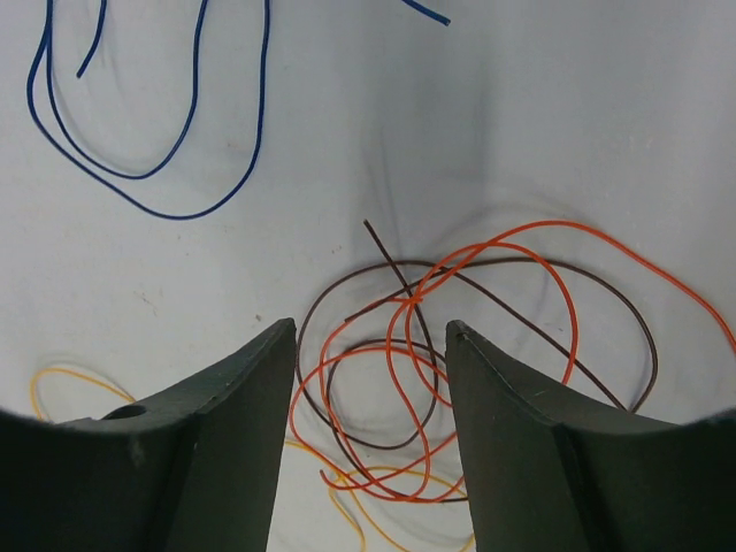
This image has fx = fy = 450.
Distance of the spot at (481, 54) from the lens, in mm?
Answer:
163mm
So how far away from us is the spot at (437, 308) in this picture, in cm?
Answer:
20.6cm
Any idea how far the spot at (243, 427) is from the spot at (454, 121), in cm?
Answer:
13.6cm
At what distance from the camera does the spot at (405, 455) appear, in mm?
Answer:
244mm
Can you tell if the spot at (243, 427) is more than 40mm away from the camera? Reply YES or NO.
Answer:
YES
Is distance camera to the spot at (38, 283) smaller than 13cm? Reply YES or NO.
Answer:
NO
